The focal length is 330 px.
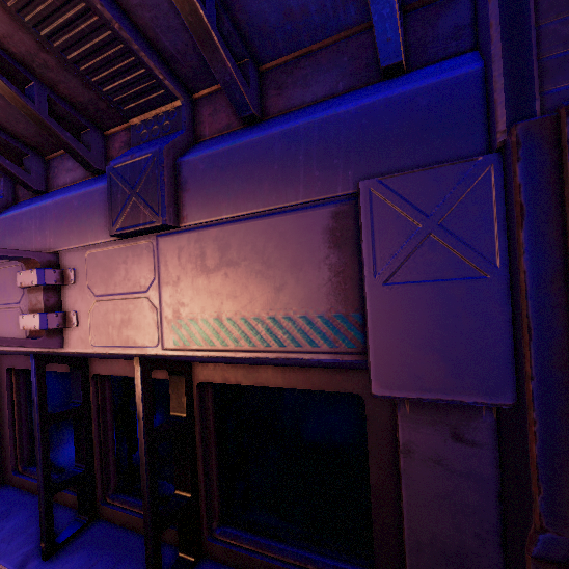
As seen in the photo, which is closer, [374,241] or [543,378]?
[543,378]

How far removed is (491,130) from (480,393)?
80 cm

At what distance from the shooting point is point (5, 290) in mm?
2443

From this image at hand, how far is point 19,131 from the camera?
2239 millimetres

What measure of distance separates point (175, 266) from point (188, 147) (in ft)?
2.11

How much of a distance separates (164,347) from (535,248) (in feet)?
5.29

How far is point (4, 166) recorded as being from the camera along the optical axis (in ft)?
7.37

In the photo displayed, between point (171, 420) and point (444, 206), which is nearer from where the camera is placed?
point (444, 206)

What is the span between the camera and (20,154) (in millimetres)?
2390

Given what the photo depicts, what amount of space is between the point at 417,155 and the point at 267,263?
72 cm

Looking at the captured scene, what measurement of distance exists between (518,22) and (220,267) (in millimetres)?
1305

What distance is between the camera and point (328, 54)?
153 centimetres

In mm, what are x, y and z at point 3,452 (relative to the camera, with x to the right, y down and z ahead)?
(-3015, 1805, 3470)

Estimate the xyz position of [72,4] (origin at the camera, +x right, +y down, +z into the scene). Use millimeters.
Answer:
(-863, -1133, 1394)

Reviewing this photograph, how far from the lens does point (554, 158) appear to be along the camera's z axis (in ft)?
2.64

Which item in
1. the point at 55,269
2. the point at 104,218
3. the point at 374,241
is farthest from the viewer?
the point at 55,269

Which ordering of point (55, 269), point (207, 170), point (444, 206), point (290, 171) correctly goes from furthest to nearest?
point (55, 269) > point (207, 170) > point (290, 171) > point (444, 206)

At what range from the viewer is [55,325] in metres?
2.04

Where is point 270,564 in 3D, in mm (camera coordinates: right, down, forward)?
(-91, 1793, 2049)

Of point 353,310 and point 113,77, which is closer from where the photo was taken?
point 353,310

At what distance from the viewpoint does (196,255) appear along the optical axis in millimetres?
1658

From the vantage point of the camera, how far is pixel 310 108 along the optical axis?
1.51 m

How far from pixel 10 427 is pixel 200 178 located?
3.69 metres
